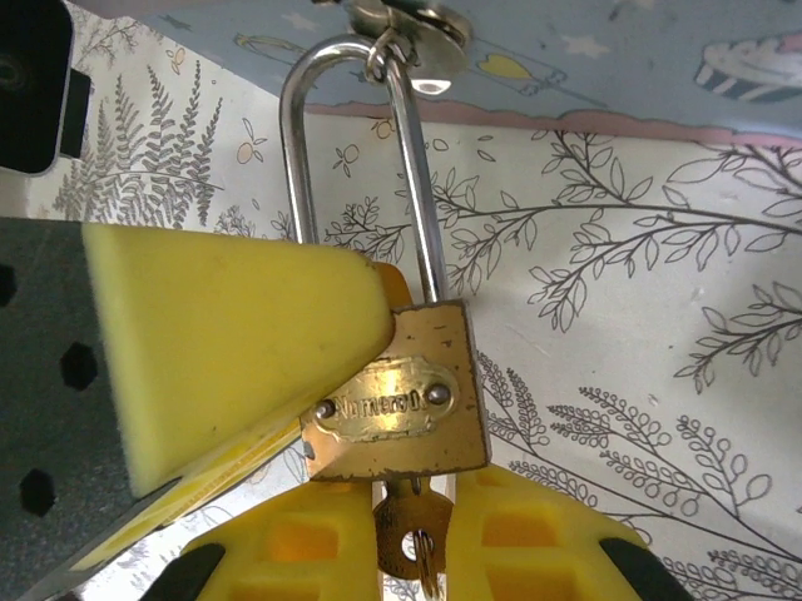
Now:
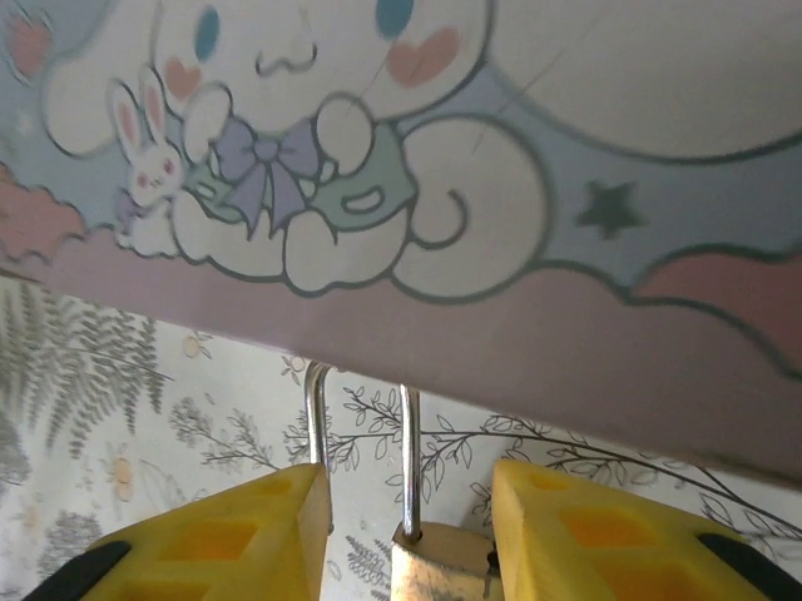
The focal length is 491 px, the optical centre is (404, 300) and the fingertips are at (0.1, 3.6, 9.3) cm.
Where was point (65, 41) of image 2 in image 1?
out of view
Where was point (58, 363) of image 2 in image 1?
[120, 188]
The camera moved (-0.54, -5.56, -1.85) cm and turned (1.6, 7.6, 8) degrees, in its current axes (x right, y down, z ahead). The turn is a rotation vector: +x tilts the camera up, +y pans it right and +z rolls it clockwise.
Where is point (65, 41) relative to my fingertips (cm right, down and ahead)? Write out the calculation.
Match in image 1: out of view, so can't triangulate
Depth ≈ 9.5 cm
Right of the camera = (x - centre x) × depth / focal length = (65 - 404) × 9.5 / 491 = -6.6 cm
Down from the camera = (y - centre y) × depth / focal length = (41 - 300) × 9.5 / 491 = -5.0 cm
Offset = (right, down, depth) - fingertips = (-6.6, -5.0, 9.5) - (0.1, 3.6, 9.3) = (-6.7, -8.6, 0.2) cm
Between the fingers? no
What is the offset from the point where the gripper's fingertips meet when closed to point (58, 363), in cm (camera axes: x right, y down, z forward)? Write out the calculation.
Match in image 1: (120, 188)
Lens distortion: small
Corrected for the turn = (120, 188) rotated by (-1.6, -7.6, -8) degrees = (14, 241)
Parallax in y = 241 - 363 = -122 px
Pixels from centre = 241 - 300 = -59 px
Depth = (focal length × move down - pixels from centre × move ahead) / parallax = (491 × (-5.56) - (-59) × (-1.85)) / (-122) = (-2729.96 - 109.15) / (-122) = -2839.11 / (-122) = 23.3 cm
Right of the camera ≈ -16.7 cm
Down from the camera ≈ 3.1 cm
Offset = (right, down, depth) - fingertips = (-16.7, 3.1, 23.3) - (0.1, 3.6, 9.3) = (-16.8, -0.5, 14.0) cm
Between the fingers? no
